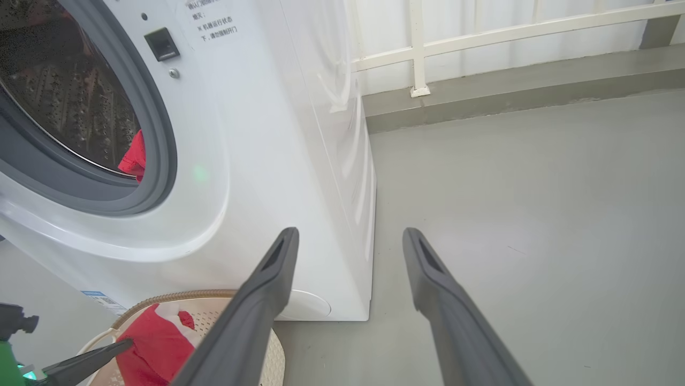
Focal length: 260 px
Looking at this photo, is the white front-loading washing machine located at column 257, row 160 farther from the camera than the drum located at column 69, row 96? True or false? False
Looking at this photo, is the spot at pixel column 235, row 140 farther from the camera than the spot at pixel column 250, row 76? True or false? True
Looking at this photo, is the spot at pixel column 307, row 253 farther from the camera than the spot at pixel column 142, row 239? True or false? False
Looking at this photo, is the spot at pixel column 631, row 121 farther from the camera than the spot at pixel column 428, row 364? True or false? True
